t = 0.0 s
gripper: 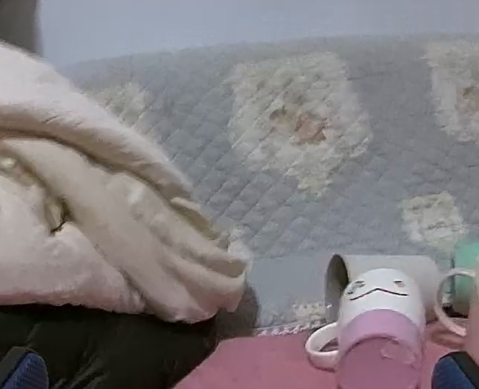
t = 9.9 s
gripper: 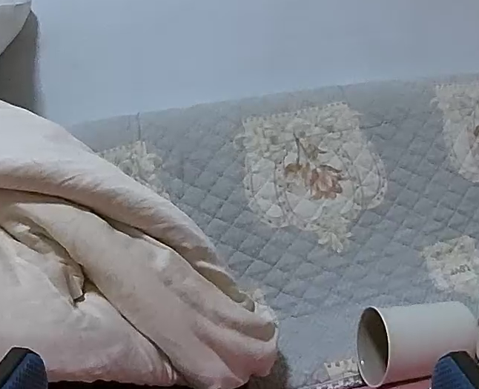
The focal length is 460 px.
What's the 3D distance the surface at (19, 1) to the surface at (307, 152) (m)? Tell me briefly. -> Around 0.517 metres.
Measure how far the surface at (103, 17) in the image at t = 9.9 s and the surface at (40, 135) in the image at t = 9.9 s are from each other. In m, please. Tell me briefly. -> Approximately 0.416 metres.
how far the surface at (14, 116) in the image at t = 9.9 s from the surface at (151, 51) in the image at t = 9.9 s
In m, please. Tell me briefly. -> I'd say 0.365 metres.
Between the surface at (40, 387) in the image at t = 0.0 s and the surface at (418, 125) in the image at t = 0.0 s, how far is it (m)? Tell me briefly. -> Straight line: 0.603 metres.
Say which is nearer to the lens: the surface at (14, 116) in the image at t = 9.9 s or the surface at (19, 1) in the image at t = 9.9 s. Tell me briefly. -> The surface at (14, 116) in the image at t = 9.9 s is closest.
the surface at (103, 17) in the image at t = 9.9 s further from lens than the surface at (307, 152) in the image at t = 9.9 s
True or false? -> true
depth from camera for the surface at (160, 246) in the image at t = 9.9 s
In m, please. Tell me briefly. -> The camera is 0.367 metres from the surface at (160, 246) in the image at t = 9.9 s.
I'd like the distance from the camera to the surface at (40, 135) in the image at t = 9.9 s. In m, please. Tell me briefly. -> The camera is 0.372 metres from the surface at (40, 135) in the image at t = 9.9 s.
